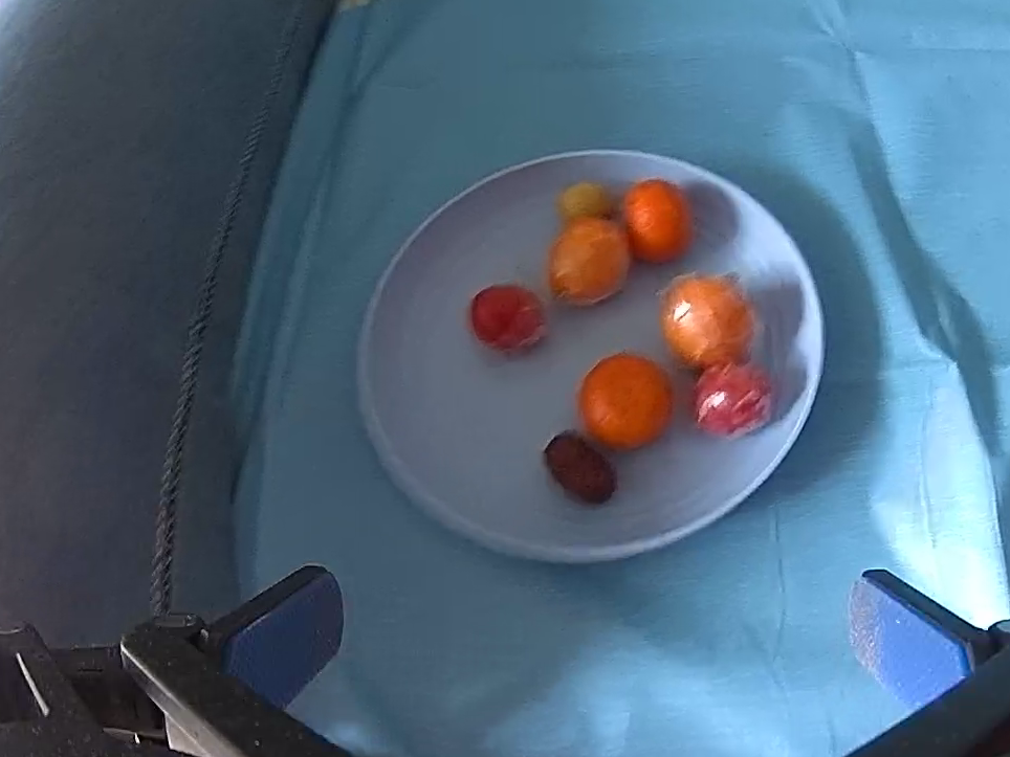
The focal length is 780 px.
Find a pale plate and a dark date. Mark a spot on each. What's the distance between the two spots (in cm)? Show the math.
Pale plate: pixel (436, 443), depth ≈ 31.6 cm
Dark date: pixel (579, 466), depth ≈ 30.0 cm
Difference in the image plane ≈ 6.0 cm
Depth difference = 31.6 - 30.0 = 1.6 cm
Distance = √(difference in the image plane² + depth difference²) = √(6.0² + 1.6²) = 6.2 cm
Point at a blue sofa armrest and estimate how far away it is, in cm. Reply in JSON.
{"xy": [69, 213], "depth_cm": 26.4}
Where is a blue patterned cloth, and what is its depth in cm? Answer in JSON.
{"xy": [939, 317], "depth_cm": 32.5}
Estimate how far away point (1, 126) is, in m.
0.26
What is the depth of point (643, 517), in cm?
29.8
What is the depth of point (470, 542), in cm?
30.3
